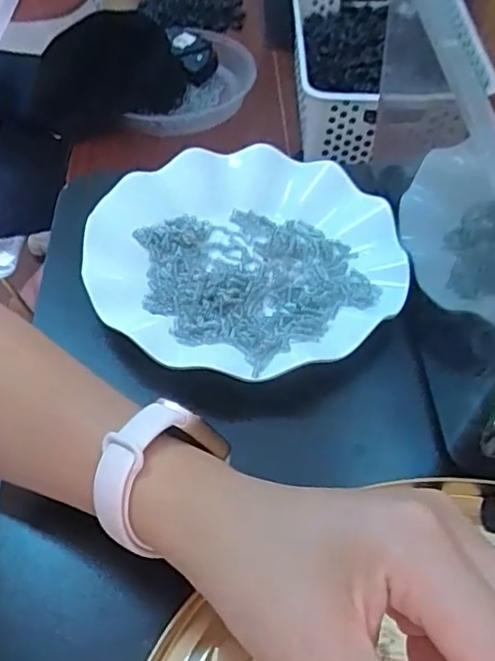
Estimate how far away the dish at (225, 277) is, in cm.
37.0
